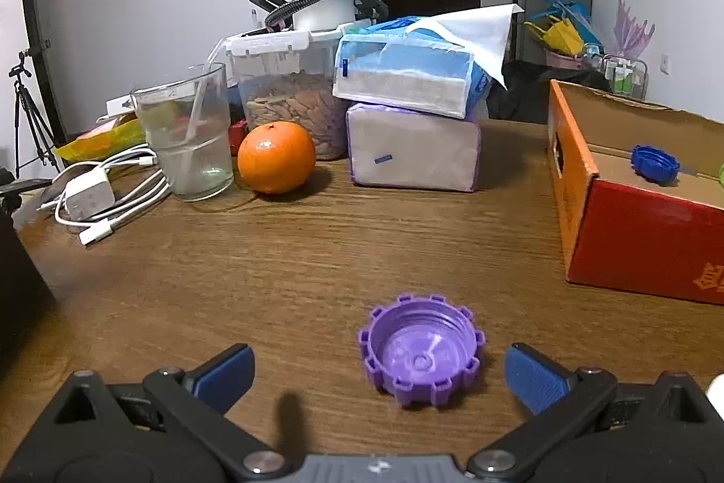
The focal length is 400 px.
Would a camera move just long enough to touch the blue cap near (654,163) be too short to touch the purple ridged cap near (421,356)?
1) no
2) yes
1
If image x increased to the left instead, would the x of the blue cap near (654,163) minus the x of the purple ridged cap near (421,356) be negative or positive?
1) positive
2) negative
2
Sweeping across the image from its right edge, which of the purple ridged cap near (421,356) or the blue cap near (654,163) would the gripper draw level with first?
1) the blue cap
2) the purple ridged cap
1
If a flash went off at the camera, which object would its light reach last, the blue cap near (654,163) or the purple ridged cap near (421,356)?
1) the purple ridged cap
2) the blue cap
2
